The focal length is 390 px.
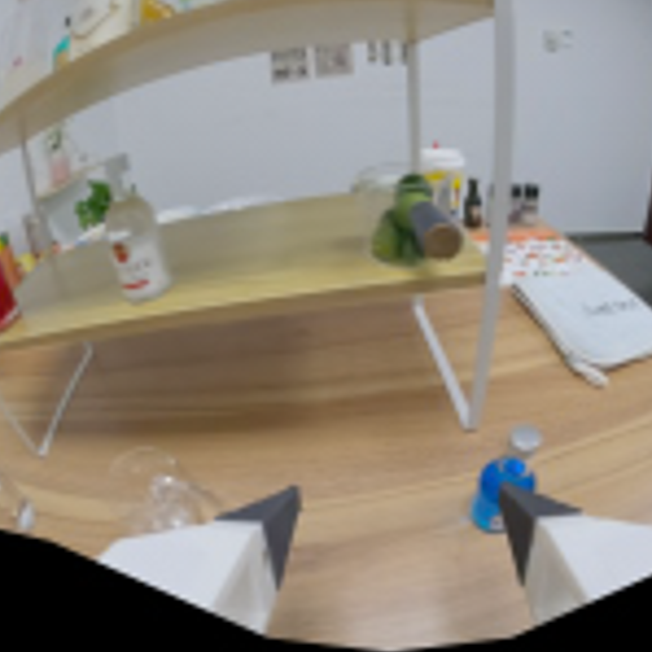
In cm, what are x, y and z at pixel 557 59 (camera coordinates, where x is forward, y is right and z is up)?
(149.2, 127.1, 156.5)

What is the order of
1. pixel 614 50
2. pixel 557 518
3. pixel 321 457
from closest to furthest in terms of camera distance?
pixel 557 518, pixel 321 457, pixel 614 50

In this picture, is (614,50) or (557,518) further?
(614,50)

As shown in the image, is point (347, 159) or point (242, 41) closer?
point (242, 41)

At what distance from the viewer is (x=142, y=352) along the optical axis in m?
0.478

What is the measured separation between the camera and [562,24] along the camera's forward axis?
1344 millimetres

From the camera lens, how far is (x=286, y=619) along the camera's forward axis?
201 millimetres

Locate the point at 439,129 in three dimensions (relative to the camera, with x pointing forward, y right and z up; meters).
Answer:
(1.791, 0.578, 1.060)

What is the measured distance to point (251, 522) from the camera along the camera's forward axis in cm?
9.9

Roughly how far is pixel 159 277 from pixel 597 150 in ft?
8.728

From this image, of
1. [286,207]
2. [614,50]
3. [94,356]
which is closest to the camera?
[286,207]

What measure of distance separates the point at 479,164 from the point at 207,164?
1509 millimetres

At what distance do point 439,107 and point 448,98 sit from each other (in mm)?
71

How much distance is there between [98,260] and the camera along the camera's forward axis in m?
0.336

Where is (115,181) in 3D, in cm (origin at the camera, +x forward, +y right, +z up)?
(20.5, -13.9, 8.8)

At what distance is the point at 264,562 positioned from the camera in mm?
95

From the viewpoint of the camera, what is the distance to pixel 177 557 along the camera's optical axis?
0.075 metres

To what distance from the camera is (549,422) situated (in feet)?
0.986

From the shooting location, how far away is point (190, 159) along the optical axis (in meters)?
1.839

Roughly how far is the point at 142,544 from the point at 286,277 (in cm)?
18.7

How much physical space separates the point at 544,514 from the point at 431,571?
17.5 cm

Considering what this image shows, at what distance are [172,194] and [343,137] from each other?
99.2cm

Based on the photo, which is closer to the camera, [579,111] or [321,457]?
[321,457]
